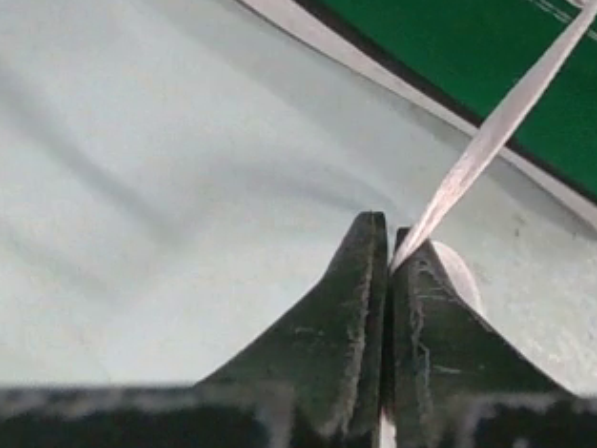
### Please report the distance between the lens and the surface at (231, 422).
A: 0.6 inches
B: 0.9 inches
C: 2.1 inches
D: 1.4 inches
D

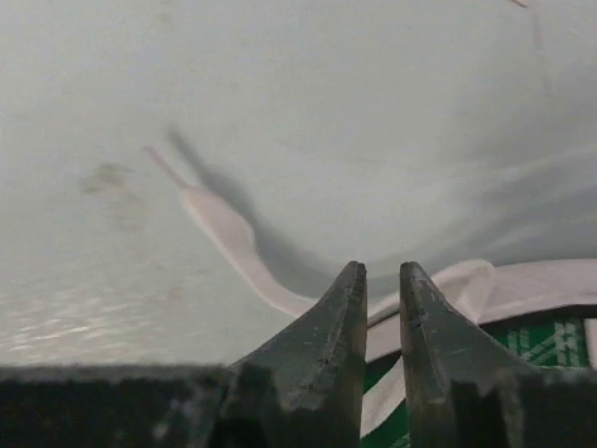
### Please report the distance between the lens and the surface at (504, 164).
A: 2.9 inches
B: 29.1 inches
C: 13.4 inches
D: 6.2 inches
D

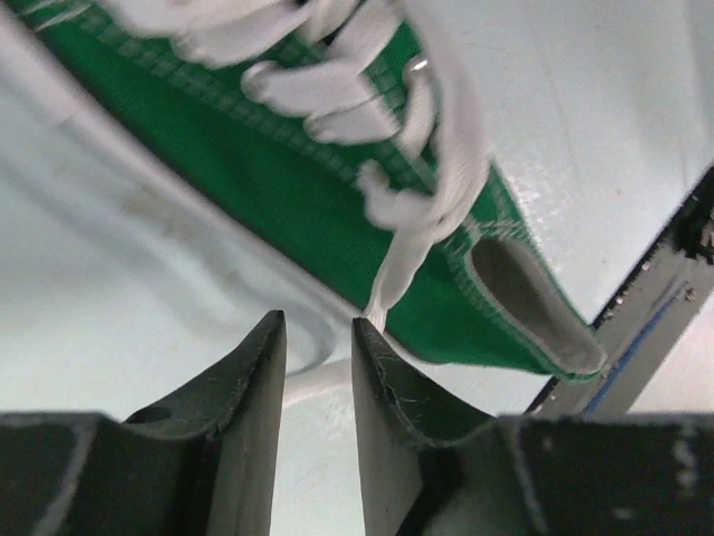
### Please report the distance between the lens and the surface at (489, 195).
A: 23.1 inches
B: 11.2 inches
C: 2.6 inches
D: 5.4 inches
D

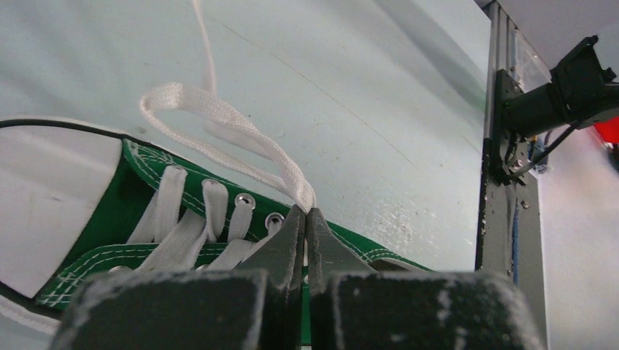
### Please report the distance between the lens and the surface at (455, 161).
A: 7.7 inches
B: 14.3 inches
B

